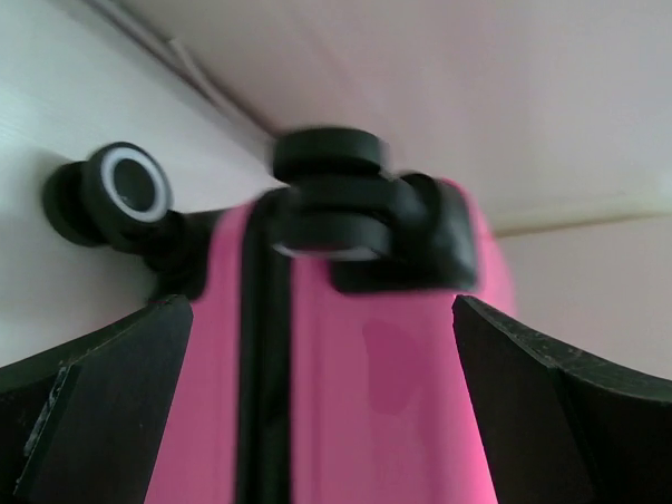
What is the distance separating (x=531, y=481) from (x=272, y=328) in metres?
0.156

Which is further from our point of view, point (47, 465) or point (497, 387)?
point (497, 387)

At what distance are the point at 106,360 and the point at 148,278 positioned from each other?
23.2 centimetres

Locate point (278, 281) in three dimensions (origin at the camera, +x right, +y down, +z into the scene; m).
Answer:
(-0.031, 0.016, 0.235)

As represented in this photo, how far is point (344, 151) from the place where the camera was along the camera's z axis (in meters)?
0.175

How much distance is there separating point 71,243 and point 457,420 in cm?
23.9

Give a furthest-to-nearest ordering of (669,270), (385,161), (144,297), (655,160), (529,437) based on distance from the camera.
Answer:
(669,270) > (655,160) > (144,297) > (385,161) > (529,437)

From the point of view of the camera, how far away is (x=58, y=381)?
79 millimetres

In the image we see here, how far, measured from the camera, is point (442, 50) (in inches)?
14.39

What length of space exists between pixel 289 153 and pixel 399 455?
0.144 meters

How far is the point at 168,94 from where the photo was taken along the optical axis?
1.149ft

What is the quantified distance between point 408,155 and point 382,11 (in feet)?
0.808

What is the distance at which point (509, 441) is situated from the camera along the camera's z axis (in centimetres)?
10.2

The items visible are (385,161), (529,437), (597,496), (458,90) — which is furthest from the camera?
(458,90)

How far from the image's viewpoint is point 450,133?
501 mm

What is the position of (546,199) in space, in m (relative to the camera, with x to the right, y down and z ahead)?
(0.330, -0.083, 0.678)

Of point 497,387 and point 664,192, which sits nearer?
point 497,387

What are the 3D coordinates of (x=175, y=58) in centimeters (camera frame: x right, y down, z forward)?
(-13.5, -16.2, 36.5)

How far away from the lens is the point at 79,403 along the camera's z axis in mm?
86

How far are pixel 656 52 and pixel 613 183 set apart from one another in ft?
0.967

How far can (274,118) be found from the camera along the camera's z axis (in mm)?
495

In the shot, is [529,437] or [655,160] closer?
[529,437]

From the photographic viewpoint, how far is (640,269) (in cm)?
70.5
